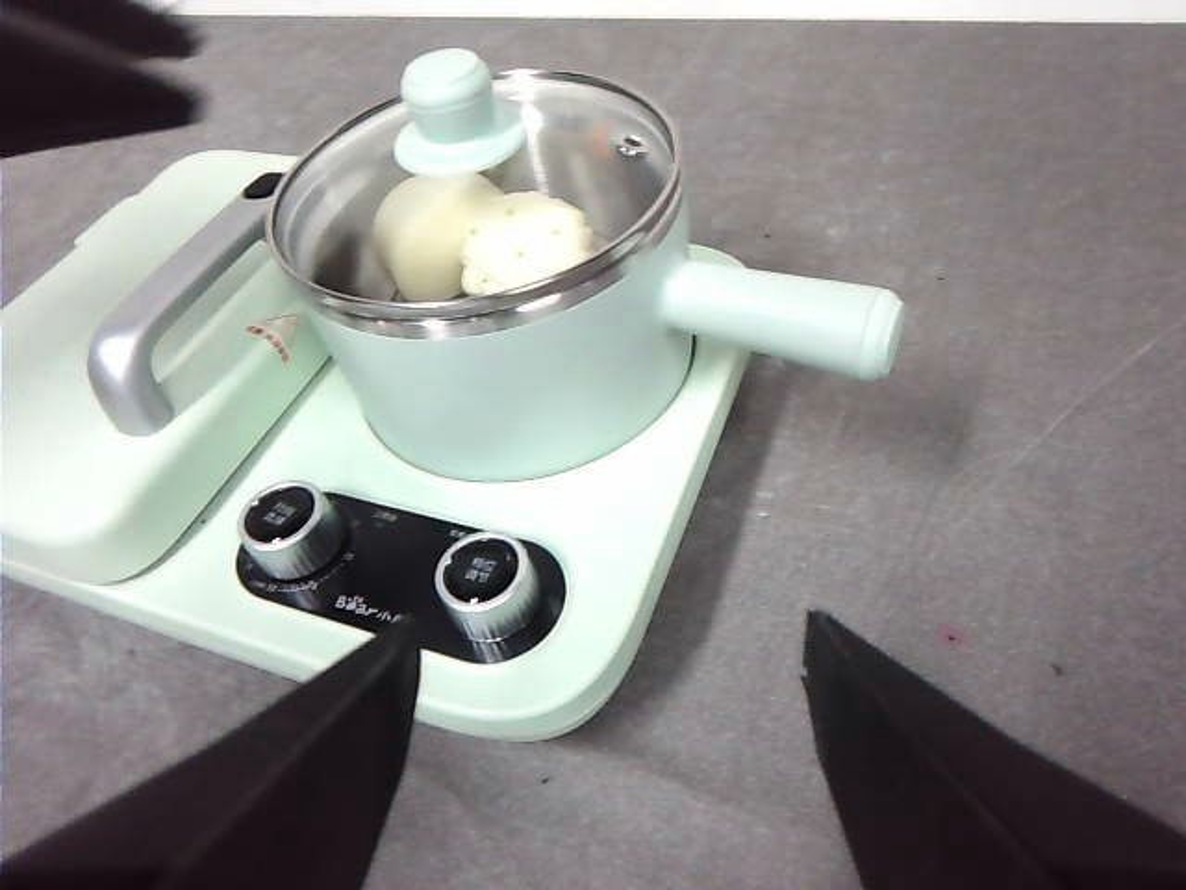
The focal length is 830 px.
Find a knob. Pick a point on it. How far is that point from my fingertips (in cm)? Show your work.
Where the fingertips would meet: pixel (614, 643), depth: about 12.3 cm
Knob: pixel (290, 529), depth: about 30.8 cm
Ahead = object depth - fingertip depth = 30.8 - 12.3 = 18.5 cm
Right of the fingertips: about -11.8 cm
Down from the fingertips: about 0.2 cm
Distance = sqrt(ahead^2 + right^2 + down^2) = sqrt(18.5^2 + (-11.8)^2 + 0.2^2) = 21.9 cm
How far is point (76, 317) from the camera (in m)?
0.397
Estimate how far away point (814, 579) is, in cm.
35.0
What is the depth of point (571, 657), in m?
0.280
